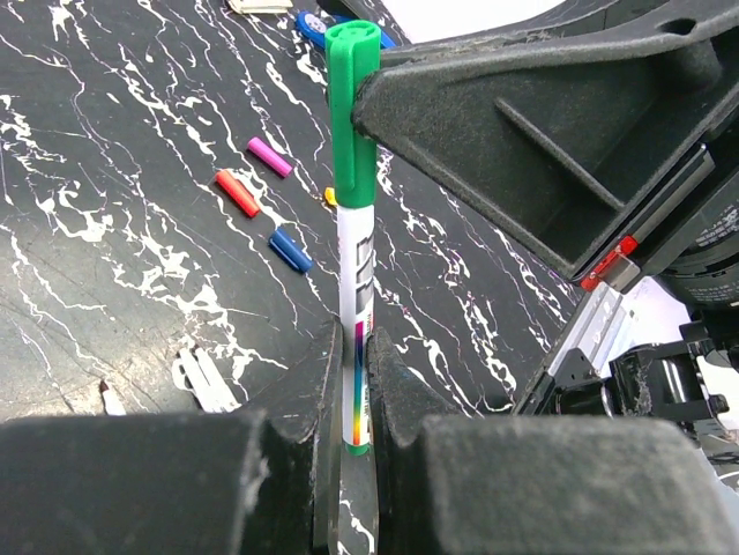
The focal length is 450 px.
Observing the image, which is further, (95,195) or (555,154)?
(95,195)

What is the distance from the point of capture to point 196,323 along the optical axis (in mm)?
304

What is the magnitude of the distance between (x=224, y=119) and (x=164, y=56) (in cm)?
7.3

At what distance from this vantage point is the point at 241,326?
321mm

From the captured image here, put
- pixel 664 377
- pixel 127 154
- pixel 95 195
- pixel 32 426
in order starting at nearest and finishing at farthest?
pixel 32 426
pixel 95 195
pixel 127 154
pixel 664 377

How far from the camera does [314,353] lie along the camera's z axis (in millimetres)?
120

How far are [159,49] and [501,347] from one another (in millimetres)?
429

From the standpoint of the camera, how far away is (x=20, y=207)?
271 millimetres

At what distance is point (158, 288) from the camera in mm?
299

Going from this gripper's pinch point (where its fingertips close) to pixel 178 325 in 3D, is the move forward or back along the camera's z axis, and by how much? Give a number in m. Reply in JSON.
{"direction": "forward", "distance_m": 0.147}

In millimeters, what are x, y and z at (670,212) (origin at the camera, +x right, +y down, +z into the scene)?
(91, -20, 132)

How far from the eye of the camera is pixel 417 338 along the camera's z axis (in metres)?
0.41

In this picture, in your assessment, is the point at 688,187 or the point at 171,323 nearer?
the point at 688,187

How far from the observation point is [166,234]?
1.044 ft

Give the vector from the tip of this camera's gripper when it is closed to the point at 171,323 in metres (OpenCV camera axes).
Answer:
(-0.122, 0.009, 0.145)

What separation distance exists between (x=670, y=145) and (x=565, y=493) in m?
0.12

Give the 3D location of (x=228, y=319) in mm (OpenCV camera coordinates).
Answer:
(-93, 27, 318)

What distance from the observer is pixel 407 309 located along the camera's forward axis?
422 mm

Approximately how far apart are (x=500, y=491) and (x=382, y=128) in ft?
0.28

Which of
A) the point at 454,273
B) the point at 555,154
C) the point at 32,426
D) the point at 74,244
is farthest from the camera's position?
the point at 454,273

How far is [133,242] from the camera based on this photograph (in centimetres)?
30.2

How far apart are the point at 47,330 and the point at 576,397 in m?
0.45

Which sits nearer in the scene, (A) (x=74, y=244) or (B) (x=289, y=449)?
(B) (x=289, y=449)

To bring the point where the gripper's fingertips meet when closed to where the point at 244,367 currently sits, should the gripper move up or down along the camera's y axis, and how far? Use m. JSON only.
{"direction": "down", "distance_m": 0.040}

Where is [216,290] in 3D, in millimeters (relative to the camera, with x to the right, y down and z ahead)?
(-103, 7, 322)

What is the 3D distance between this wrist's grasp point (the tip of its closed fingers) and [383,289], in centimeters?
26.7

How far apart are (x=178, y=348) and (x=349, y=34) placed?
24.3cm
